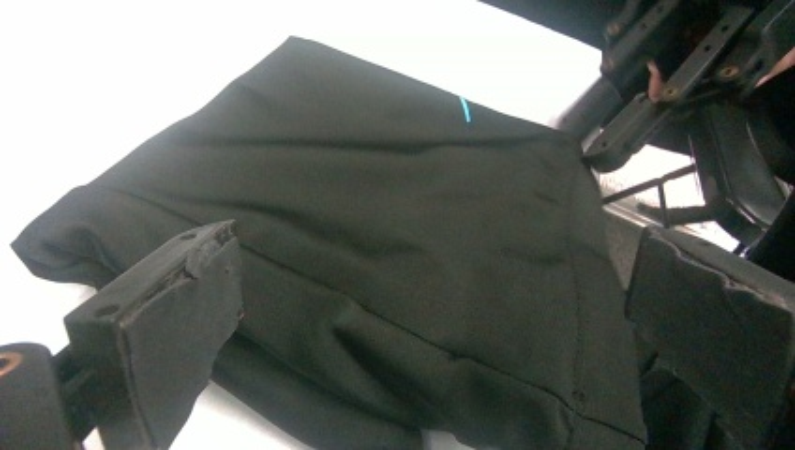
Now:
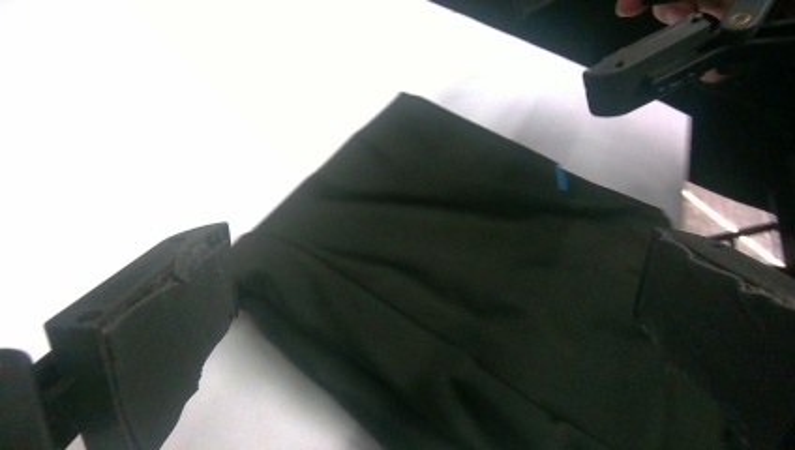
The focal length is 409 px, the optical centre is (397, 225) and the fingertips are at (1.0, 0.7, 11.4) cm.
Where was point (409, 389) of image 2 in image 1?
[280, 342]
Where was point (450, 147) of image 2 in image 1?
[344, 88]
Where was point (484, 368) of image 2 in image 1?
[371, 311]
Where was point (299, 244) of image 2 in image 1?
[144, 196]
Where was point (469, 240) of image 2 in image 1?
[363, 180]
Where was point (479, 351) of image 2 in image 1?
[364, 293]
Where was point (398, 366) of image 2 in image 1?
[266, 319]
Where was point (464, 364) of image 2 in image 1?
[346, 309]
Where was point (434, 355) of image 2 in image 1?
[310, 302]
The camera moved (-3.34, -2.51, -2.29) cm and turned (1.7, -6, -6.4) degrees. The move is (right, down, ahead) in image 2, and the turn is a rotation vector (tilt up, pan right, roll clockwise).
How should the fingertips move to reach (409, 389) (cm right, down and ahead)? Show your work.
In image 1: (280, 342)
Lens distortion: small
Corrected for the turn = (280, 342) rotated by (-1.7, 6, 6.4) degrees = (312, 341)
Disparity in x = 312 − 409 = -97 px
Pixels from centre = 312 − 397 = -85 px
Depth = (focal length × move right − pixels from centre × move ahead) ÷ disparity = (409 × (-3.34) − (-85) × (-2.29)) ÷ (-97) = (-1366.06 − 194.65) ÷ (-97) = -1560.71 ÷ (-97) = 16.1 cm
Right of the camera = (x − centre x) × depth ÷ focal length = (409 − 397) × 16.1 ÷ 409 = 0.5 cm
Down from the camera = (y − centre y) × depth ÷ focal length = (389 − 225) × 16.1 ÷ 409 = 6.5 cm
From the fingertips = (right, down, depth) − fingertips = (0.5, 6.5, 16.1) − (1.0, 0.7, 11.4) = (-0.5, 5.8, 4.7) cm
Between the fingers? no
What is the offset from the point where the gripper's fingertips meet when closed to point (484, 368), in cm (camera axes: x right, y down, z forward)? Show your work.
In image 1: (371, 311)
Lens distortion: small
Corrected for the turn = (371, 311) rotated by (-1.7, 6, 6.4) degrees = (404, 322)
Disparity in x = 404 − 484 = -80 px
Pixels from centre = 404 − 397 = 7 px
Depth = (focal length × move right − pixels from centre × move ahead) ÷ disparity = (409 × (-3.34) − 7 × (-2.29)) ÷ (-80) = (-1366.06 − (-16.03)) ÷ (-80) = -1350.03 ÷ (-80) = 16.9 cm
Right of the camera = (x − centre x) × depth ÷ focal length = (484 − 397) × 16.9 ÷ 409 = 3.6 cm
Down from the camera = (y − centre y) × depth ÷ focal length = (368 − 225) × 16.9 ÷ 409 = 5.9 cm
From the fingertips = (right, down, depth) − fingertips = (3.6, 5.9, 16.9) − (1.0, 0.7, 11.4) = (2.6, 5.2, 5.5) cm
Between the fingers? no
